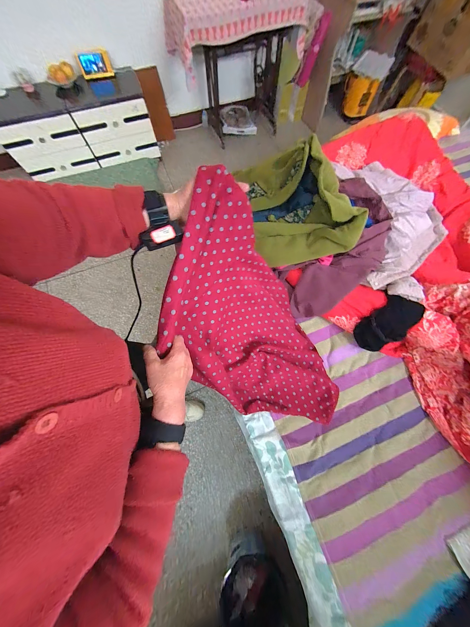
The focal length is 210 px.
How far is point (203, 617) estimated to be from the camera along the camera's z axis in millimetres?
807

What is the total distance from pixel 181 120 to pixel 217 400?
266.9 centimetres

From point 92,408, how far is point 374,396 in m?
0.801

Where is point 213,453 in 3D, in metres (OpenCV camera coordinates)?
(-0.114, 0.731, 1.076)

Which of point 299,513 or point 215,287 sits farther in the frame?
point 299,513

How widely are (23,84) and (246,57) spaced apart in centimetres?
176.9

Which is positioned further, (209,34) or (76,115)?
(76,115)

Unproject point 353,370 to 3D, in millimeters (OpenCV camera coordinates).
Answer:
(416, 200, 719)

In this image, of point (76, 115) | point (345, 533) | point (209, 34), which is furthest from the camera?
point (76, 115)

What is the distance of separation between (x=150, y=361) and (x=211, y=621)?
119.5 centimetres

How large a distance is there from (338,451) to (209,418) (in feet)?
2.267

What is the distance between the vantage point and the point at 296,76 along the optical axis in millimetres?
1829

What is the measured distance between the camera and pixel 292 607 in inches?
29.21

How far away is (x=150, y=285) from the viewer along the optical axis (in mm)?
1415

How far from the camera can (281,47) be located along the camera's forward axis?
5.249 feet

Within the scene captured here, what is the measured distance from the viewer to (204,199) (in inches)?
13.99

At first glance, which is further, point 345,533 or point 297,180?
point 297,180

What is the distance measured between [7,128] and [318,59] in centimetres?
248.3

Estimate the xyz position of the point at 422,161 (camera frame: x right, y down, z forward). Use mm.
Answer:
(803, -648, 879)

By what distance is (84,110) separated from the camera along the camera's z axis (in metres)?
1.540

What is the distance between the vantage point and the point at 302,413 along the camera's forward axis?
0.616 m

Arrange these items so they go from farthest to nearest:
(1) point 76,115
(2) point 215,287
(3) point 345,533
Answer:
(1) point 76,115
(3) point 345,533
(2) point 215,287

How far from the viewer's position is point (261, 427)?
669 mm
